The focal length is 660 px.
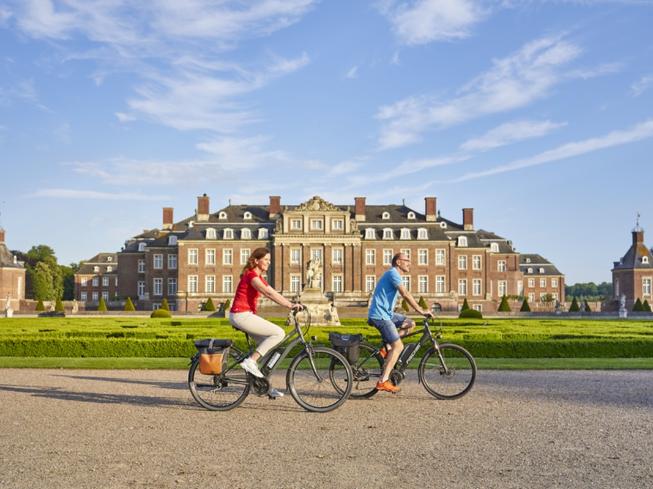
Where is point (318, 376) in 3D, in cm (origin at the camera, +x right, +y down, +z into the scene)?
(-9, 150, 747)

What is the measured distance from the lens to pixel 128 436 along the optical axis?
5994 mm

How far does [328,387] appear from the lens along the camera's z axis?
756 cm

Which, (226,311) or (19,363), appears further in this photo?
(226,311)

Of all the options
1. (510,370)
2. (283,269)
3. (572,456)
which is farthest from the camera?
(283,269)

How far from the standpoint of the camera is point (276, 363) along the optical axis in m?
7.35

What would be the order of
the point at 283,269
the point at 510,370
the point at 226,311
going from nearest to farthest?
the point at 510,370 < the point at 226,311 < the point at 283,269

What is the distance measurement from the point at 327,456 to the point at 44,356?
11.3 meters

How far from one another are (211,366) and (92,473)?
2.52m

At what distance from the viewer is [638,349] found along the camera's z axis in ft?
48.6

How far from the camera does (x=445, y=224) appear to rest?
205 ft

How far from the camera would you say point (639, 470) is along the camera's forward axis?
15.9 feet

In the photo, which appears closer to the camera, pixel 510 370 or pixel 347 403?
pixel 347 403

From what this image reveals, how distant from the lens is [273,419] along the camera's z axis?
6824 mm

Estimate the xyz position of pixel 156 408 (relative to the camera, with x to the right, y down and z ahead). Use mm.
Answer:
(-1924, 1865, 7465)

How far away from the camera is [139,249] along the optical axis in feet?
212

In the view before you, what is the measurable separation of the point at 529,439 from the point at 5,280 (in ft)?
199

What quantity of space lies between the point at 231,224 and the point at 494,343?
152 ft

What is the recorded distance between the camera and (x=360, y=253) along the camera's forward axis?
2283 inches

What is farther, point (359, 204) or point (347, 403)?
point (359, 204)

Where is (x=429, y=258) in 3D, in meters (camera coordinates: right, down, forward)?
(9.10, 1.22, 58.42)

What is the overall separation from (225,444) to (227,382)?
5.62 ft

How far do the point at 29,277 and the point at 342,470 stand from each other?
81.1 m
